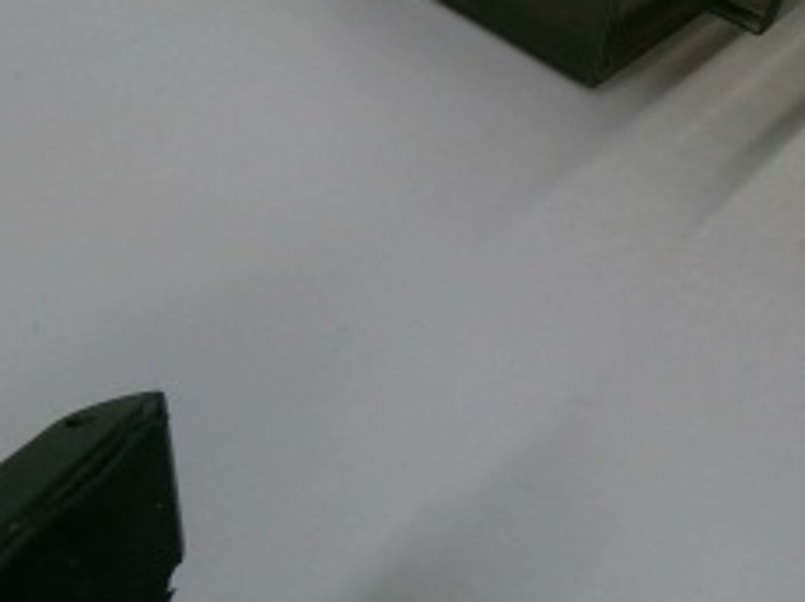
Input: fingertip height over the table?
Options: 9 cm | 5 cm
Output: 5 cm
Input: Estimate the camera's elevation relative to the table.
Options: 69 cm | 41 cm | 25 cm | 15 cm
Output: 15 cm
